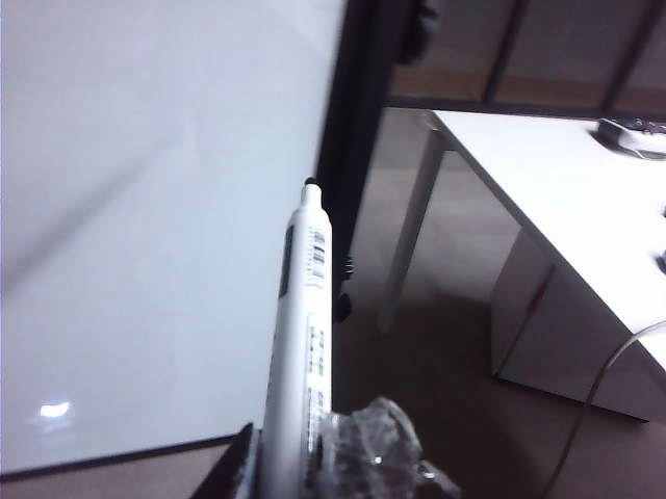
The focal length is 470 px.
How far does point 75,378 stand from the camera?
40.6cm

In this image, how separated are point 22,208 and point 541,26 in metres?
3.360

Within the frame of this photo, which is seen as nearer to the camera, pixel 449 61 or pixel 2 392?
pixel 2 392

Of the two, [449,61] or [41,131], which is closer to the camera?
[41,131]

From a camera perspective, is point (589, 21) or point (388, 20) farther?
point (589, 21)

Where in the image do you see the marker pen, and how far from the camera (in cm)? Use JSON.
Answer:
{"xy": [303, 333], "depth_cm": 11.2}

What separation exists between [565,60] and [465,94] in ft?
2.137

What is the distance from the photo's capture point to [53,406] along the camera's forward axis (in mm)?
419

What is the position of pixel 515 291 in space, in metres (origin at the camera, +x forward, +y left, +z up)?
(1.566, -0.583, -0.144)

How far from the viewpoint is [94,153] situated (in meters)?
0.293

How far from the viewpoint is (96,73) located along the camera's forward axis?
265 mm

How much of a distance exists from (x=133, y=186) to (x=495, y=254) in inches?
76.87

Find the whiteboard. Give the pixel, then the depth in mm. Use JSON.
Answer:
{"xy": [157, 208], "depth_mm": 328}

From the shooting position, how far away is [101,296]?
360 mm

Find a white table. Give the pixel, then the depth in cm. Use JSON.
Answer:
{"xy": [541, 208], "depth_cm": 92.5}

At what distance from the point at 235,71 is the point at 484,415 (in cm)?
142.4

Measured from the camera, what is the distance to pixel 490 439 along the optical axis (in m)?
1.401

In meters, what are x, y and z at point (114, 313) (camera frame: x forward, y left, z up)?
(0.374, 0.176, -0.052)

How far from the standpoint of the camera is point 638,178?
114.6 centimetres

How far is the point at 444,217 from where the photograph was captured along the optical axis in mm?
2256
